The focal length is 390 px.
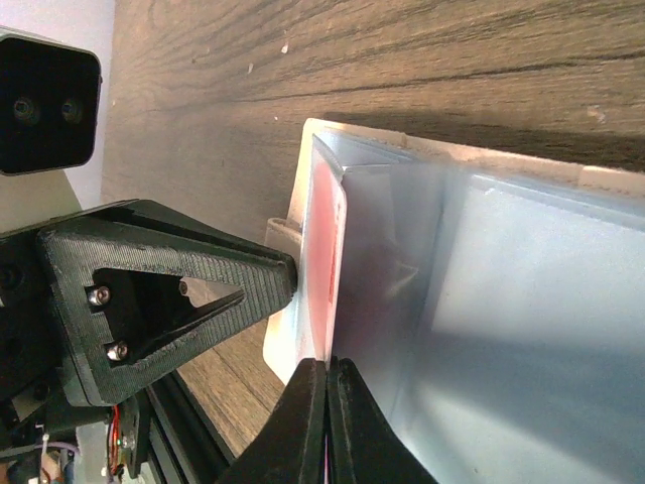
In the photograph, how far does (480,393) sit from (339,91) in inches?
4.27

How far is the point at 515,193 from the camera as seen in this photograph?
0.288ft

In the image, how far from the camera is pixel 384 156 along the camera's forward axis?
11.9cm

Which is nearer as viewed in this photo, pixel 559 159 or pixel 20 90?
pixel 559 159

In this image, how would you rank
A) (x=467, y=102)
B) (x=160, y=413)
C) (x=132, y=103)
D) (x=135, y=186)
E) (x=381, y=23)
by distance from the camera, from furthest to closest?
(x=132, y=103), (x=135, y=186), (x=160, y=413), (x=381, y=23), (x=467, y=102)

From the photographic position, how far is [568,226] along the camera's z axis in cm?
7.8

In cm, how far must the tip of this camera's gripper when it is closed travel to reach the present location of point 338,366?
1.0

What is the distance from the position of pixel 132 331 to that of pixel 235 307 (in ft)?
0.139

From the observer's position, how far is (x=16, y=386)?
0.125 meters

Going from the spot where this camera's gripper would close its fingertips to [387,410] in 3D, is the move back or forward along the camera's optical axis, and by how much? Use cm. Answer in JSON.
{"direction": "forward", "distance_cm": 2.1}

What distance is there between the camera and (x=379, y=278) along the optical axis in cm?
10.2

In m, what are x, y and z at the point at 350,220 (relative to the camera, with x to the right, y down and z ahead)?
(0.007, -0.005, 0.096)

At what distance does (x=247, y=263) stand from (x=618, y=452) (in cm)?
10.4

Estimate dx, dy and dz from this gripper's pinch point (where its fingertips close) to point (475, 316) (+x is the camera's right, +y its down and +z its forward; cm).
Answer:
(3.6, -1.6, 0.0)

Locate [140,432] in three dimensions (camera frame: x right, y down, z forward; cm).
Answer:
(-14.6, 15.4, 31.5)

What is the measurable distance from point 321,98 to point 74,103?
91 millimetres

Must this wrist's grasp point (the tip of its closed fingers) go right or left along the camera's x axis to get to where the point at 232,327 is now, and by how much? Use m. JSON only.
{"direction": "left", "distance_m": 0.033}

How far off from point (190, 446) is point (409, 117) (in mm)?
248

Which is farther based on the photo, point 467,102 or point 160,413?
point 160,413

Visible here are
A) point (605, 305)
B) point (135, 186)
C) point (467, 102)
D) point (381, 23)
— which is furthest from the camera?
point (135, 186)

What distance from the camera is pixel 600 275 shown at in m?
0.074

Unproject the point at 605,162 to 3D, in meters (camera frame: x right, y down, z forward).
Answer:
(0.056, -0.016, 0.076)

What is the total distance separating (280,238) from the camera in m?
0.156

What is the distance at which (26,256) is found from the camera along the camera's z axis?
0.122m

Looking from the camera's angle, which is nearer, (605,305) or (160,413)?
(605,305)

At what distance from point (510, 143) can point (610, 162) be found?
2.1 centimetres

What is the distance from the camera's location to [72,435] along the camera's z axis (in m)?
0.641
